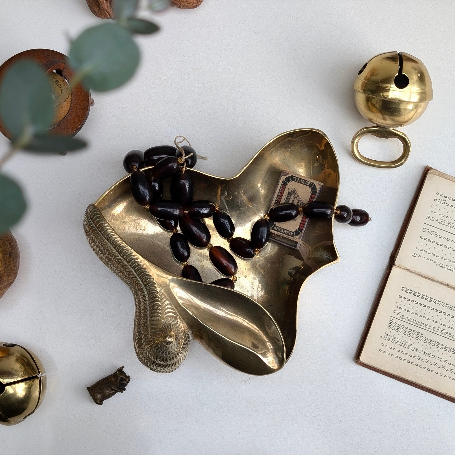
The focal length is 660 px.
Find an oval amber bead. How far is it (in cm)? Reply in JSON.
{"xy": [140, 187], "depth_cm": 47.2}
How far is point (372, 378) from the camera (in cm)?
51.7
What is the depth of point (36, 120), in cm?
24.9
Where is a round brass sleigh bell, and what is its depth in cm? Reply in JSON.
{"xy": [390, 100], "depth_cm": 47.6}
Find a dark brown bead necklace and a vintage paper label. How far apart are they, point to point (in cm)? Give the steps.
Dark brown bead necklace: at (207, 208), depth ≈ 48.0 cm
Vintage paper label: at (298, 198), depth ≈ 50.2 cm
Offset across the image ≈ 7.0 cm
Depth offset = 50.2 - 48.0 = 2.2 cm
Total distance = sqrt(offset across the image^2 + depth offset^2) = sqrt(7.0^2 + 2.2^2) = 7.3 cm
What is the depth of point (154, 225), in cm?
50.0
